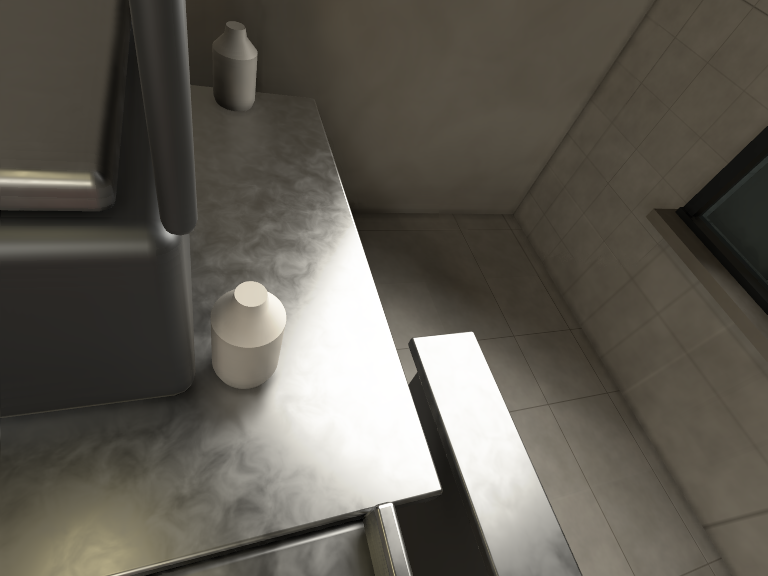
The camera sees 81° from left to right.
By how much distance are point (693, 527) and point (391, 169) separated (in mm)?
2263

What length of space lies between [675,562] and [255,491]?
1.983 metres

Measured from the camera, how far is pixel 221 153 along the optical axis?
1.365 metres

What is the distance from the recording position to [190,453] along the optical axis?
830 mm

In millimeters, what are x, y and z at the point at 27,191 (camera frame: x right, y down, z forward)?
(-388, -105, 486)

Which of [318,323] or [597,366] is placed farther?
[597,366]

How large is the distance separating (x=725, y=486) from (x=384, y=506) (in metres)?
1.925

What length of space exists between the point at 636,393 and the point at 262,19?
96.28 inches

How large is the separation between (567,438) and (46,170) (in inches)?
87.42

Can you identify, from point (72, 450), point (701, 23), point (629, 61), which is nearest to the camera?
point (72, 450)

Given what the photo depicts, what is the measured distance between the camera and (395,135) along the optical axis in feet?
7.621

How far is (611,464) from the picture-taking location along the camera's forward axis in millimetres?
2102

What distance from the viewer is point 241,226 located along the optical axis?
1206mm

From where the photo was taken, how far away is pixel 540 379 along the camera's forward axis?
2298 millimetres

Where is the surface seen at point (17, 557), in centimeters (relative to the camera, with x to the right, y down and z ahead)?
(-55.6, 40.9, 67.7)

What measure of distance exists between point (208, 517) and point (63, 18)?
0.828 meters

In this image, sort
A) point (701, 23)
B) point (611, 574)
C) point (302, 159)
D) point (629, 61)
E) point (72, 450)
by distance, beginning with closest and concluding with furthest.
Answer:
point (72, 450)
point (302, 159)
point (611, 574)
point (701, 23)
point (629, 61)

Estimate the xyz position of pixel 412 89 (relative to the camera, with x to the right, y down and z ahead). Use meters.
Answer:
(0.136, -0.949, 2.135)

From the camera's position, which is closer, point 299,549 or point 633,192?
point 299,549

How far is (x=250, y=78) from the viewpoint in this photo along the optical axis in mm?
1452

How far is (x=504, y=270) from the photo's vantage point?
2.746 metres

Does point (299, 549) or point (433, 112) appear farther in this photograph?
point (433, 112)

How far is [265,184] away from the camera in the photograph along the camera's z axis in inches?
52.52
